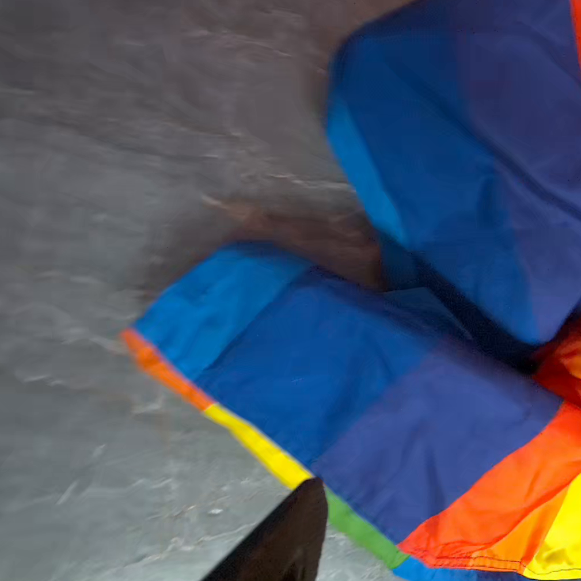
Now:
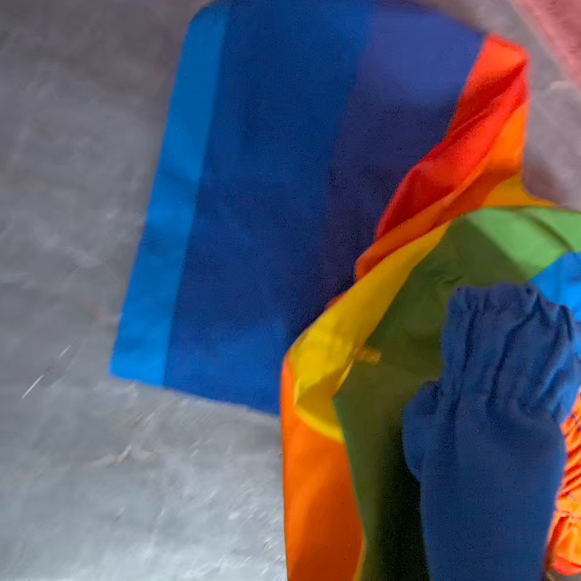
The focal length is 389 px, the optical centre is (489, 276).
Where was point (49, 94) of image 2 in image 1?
[62, 167]
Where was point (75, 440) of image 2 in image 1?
[117, 543]
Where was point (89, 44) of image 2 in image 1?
[101, 104]
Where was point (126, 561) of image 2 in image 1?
out of view
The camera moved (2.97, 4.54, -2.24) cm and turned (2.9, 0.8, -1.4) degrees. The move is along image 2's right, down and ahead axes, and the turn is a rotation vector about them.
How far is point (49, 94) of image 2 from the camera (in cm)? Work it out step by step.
Same point in image 1: (62, 167)
Lens distortion: small, but non-square pixels can throw off triangulation
Estimated depth ≈ 20.1 cm
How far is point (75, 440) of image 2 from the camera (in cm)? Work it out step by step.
Same point in image 1: (117, 543)
Lens distortion: small, but non-square pixels can throw off triangulation
Estimated depth ≈ 19.9 cm
